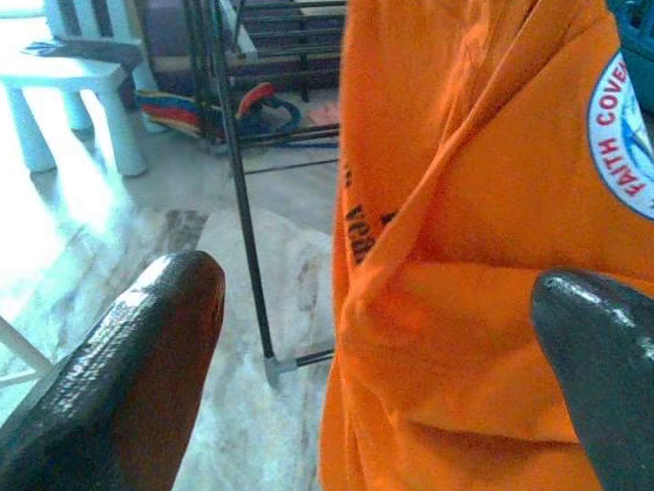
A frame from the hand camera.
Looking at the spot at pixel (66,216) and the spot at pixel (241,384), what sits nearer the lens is the spot at pixel (241,384).
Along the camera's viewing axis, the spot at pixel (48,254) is 109.2 cm out.
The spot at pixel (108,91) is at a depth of 116.8 cm.
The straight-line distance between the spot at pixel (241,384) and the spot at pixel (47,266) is 53.2 cm.
